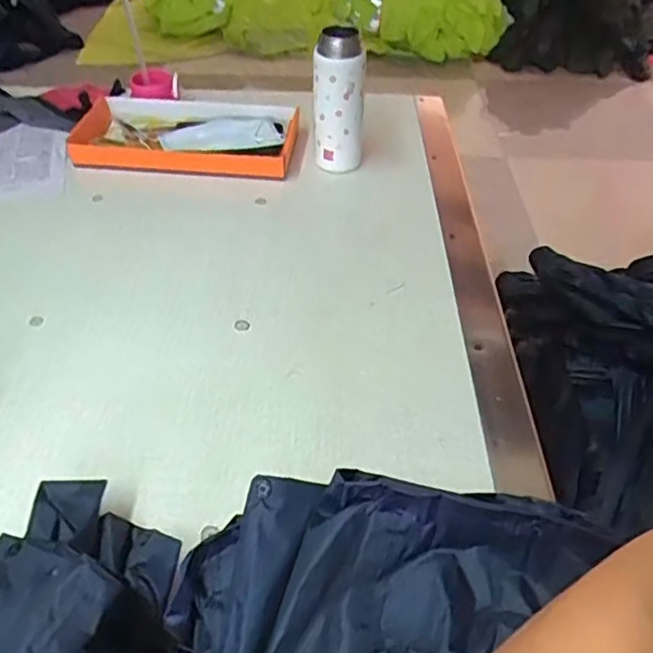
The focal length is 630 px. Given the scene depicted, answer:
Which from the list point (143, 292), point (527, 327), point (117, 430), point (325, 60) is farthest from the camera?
point (527, 327)

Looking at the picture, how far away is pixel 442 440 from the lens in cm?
57.8

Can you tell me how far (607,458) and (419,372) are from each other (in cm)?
37.5

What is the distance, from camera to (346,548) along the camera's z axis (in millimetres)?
395

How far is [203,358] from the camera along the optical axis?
0.654 m

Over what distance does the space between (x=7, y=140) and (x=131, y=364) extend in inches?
20.73

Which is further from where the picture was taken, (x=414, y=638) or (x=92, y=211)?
(x=92, y=211)

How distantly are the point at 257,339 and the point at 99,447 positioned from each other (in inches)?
7.58

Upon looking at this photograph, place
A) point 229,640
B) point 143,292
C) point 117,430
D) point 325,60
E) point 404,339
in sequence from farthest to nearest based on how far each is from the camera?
point 325,60 > point 143,292 > point 404,339 > point 117,430 > point 229,640

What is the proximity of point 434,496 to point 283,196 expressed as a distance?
1.838 feet

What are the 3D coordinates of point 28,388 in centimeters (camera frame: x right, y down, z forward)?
(-29.1, 6.0, 61.6)

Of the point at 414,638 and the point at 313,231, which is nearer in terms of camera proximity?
the point at 414,638

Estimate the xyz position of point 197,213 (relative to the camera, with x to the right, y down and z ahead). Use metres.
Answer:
(-0.172, -0.151, 0.844)

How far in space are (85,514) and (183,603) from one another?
0.422ft

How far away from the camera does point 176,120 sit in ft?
3.380

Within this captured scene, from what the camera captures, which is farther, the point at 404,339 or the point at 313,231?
the point at 313,231

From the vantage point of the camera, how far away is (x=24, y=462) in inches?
21.81

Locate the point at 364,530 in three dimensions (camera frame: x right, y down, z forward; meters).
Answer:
(0.024, 0.129, 0.399)

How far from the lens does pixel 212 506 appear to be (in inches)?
20.83

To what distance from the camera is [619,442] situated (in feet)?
2.775

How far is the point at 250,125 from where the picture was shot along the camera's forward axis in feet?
3.158

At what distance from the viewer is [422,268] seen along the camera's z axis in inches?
28.79

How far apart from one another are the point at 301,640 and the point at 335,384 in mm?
280
